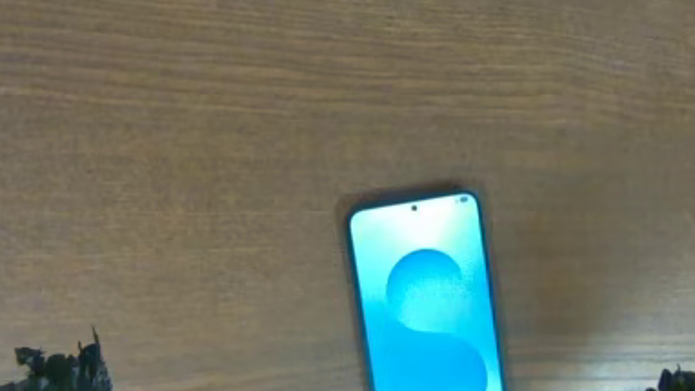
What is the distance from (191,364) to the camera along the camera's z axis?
0.308m

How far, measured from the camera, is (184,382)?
1.009 ft

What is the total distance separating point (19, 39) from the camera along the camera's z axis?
292mm

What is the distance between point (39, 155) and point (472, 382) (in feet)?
0.826

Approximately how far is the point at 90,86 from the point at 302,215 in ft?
0.401

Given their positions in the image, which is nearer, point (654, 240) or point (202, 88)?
point (202, 88)

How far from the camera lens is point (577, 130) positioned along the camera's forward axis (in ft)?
1.130

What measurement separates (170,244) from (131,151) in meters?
0.050

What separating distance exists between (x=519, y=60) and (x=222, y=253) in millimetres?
198

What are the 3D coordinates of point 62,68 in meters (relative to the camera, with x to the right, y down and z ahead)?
(-0.137, -0.062, 0.295)

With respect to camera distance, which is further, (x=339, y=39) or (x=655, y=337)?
(x=655, y=337)

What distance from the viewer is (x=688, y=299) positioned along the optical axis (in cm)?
35.9

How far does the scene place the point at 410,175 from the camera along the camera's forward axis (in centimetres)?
32.6

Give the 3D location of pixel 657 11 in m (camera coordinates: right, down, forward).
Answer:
(0.194, -0.115, 0.353)

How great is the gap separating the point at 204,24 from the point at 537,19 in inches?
7.39

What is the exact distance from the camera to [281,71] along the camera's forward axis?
314 mm

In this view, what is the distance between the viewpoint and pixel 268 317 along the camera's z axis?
1.031ft

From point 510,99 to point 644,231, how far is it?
12.1 cm

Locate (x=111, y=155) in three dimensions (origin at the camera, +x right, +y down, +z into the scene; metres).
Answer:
(-0.116, -0.020, 0.300)

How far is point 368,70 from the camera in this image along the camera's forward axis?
322 mm
